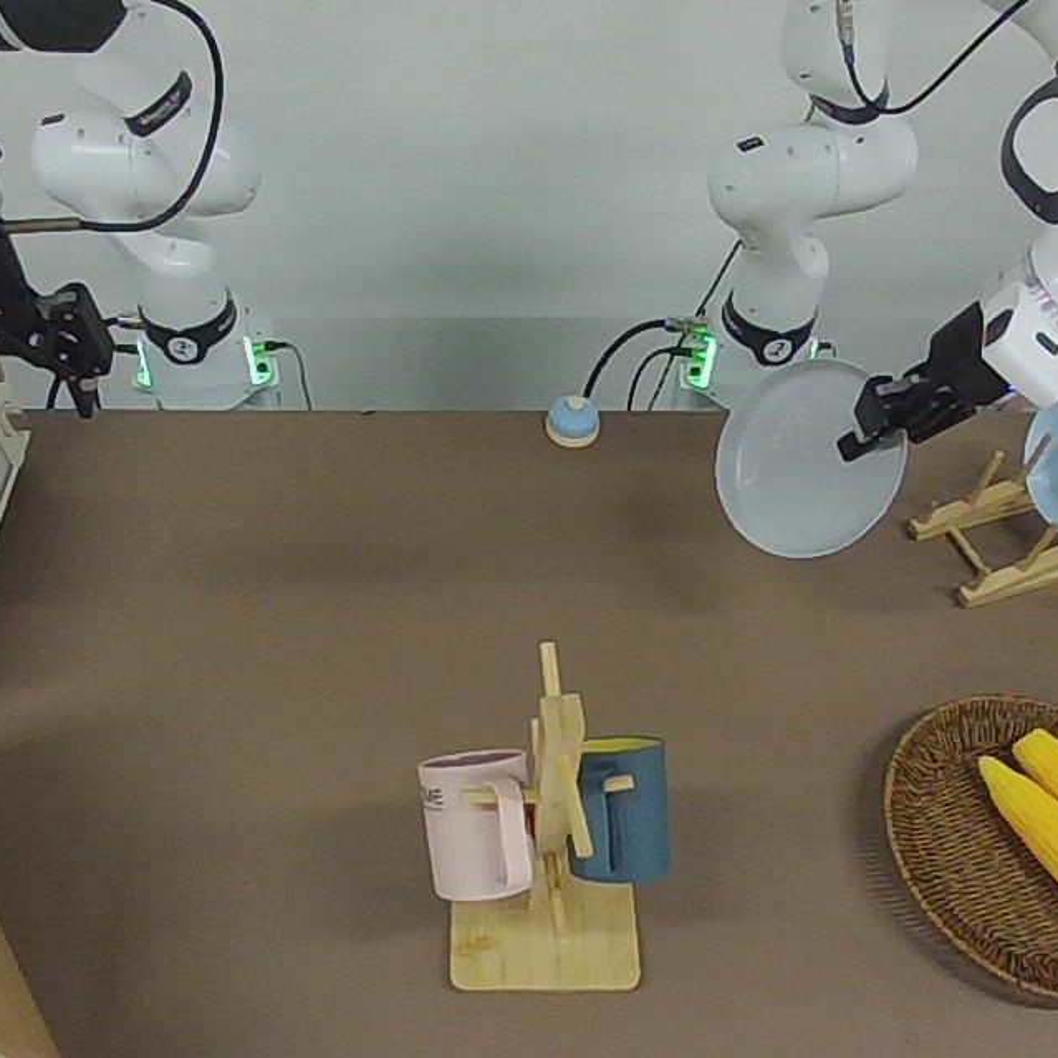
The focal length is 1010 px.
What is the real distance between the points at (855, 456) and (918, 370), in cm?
10.9
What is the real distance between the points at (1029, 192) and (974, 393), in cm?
15.0
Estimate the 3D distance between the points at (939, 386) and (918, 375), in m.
0.019
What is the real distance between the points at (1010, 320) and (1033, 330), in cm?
1.9
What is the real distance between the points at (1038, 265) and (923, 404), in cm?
14.1
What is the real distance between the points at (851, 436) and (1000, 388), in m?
0.137
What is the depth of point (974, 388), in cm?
80.4
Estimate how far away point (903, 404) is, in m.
0.850
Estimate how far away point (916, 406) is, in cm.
85.0
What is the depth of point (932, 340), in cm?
82.3
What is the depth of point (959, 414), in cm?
89.3
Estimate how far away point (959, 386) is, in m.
0.807
